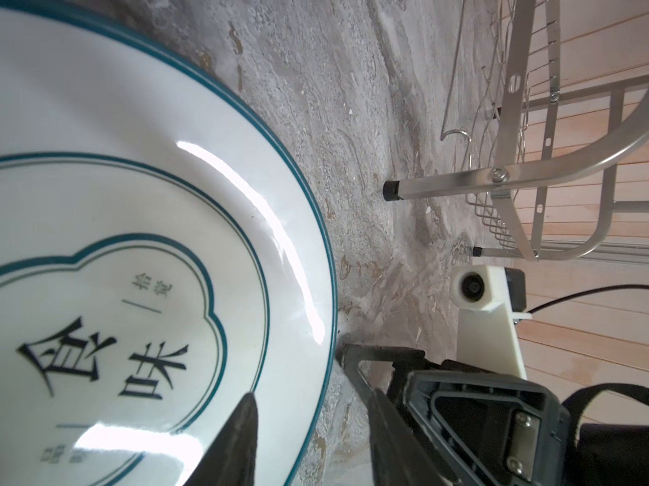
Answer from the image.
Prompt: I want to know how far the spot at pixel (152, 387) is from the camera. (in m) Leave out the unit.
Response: 0.104

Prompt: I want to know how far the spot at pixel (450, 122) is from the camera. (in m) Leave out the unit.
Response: 0.330

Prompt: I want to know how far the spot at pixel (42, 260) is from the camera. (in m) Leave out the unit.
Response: 0.079

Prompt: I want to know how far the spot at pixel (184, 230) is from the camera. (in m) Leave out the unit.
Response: 0.110

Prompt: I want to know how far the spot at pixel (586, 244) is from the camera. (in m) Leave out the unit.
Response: 0.369

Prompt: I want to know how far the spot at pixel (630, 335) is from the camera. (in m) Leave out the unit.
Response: 0.645

